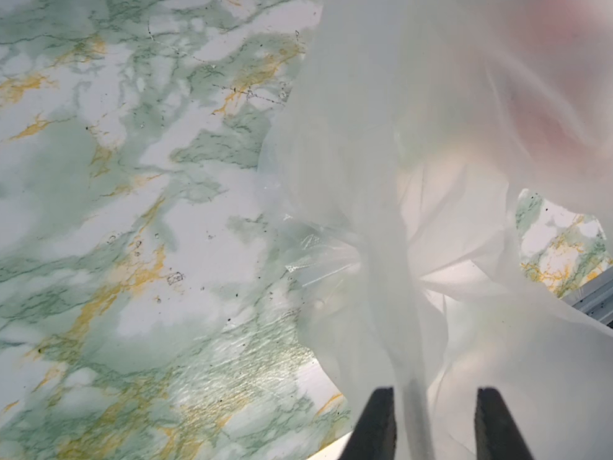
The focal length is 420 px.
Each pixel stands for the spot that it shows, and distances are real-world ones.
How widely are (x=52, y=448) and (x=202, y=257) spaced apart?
0.13 meters

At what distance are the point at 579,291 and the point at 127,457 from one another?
411 mm

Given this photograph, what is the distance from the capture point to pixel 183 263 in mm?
317

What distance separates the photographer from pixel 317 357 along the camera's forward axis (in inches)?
13.55

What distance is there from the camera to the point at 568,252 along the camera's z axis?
0.39 metres

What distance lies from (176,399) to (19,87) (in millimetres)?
203

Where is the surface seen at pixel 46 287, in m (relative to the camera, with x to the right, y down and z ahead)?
(-0.144, 0.028, 0.305)

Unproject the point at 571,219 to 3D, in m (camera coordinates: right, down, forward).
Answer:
(0.279, -0.008, 0.389)

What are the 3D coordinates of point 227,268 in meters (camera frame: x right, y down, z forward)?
(-0.049, 0.022, 0.323)

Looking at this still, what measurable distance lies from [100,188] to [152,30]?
0.325ft

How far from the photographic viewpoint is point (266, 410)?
0.34 m

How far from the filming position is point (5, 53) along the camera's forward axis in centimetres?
28.4

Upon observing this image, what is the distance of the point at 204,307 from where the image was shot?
324 millimetres

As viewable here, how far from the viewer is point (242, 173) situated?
316 mm

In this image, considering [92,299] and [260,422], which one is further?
[260,422]

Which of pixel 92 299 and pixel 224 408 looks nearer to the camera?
pixel 92 299

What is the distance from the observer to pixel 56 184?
0.977 ft

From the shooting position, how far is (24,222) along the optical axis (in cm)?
29.8

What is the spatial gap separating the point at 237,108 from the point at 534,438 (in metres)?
0.26

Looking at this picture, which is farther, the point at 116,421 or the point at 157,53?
the point at 116,421

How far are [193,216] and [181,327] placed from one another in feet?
0.23
